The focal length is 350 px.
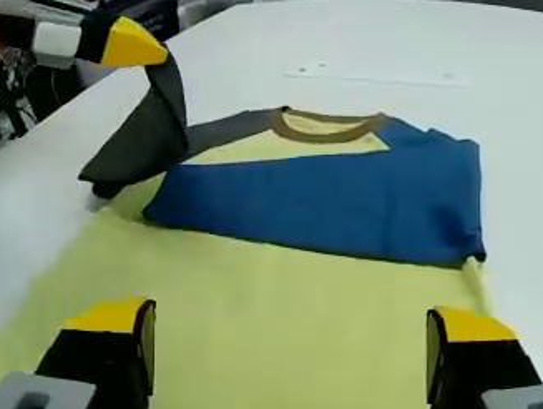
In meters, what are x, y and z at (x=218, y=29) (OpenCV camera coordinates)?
(-0.144, -0.458, 0.835)

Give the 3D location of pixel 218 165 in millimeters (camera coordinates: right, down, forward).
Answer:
(-55, -40, 362)

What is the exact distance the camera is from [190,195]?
33.3 cm

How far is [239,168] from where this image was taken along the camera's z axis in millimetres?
350

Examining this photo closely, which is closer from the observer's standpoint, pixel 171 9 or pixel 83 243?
pixel 83 243

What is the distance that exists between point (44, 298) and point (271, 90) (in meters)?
0.397

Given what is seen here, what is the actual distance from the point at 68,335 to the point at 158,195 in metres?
0.269

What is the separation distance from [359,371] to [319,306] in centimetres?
5.4

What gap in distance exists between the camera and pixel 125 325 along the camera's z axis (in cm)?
9.0

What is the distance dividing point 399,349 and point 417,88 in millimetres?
359

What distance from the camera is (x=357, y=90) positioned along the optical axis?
0.447 meters

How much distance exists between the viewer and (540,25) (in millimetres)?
585

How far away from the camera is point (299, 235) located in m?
0.276

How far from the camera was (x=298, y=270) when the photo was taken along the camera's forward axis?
255 mm

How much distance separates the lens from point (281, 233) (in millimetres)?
281

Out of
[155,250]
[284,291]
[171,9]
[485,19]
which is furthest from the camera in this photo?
[171,9]

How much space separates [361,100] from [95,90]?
1.797 feet

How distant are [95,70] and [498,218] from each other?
2414 millimetres

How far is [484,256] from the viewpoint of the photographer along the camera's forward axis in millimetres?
216

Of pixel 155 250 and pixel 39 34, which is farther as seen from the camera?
pixel 155 250

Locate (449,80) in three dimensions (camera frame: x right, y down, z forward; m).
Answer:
(0.254, -0.169, 0.430)

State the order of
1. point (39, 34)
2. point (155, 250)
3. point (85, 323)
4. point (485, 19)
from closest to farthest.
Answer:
1. point (85, 323)
2. point (39, 34)
3. point (155, 250)
4. point (485, 19)
